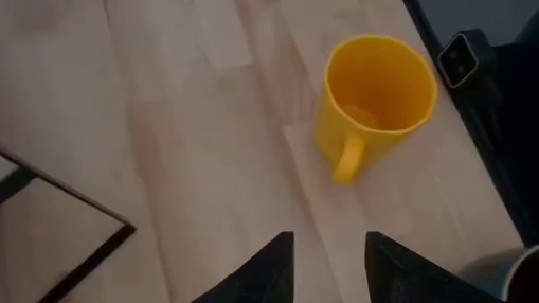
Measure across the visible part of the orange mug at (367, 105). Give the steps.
Real size: about 8.2 cm
Endpoints: (330, 58), (396, 141)
Size in the image = sqrt((396 - 330)^2 + (141 - 58)^2) = 106 px
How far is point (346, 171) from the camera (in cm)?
25.5
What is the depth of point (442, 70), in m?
0.380
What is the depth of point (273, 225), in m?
0.310
